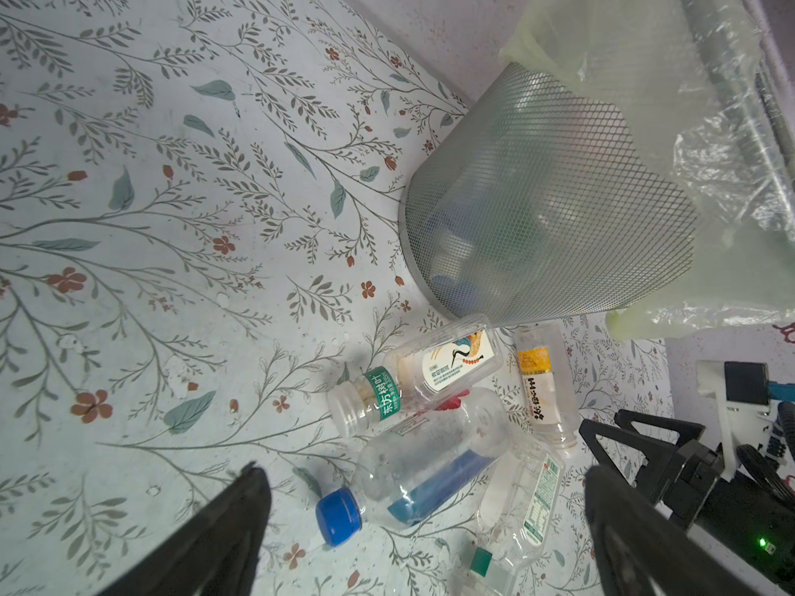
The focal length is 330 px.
### Is the straight-line separation between the white-capped bottle at (447,358) and the gripper's fingertips at most 100 mm?
[A] No
[B] Yes
A

### Which direction on screen, down or up, brings the white-capped bottle at (447,358) to the blue-capped bottle at (421,460)?
[A] down
[B] up
A

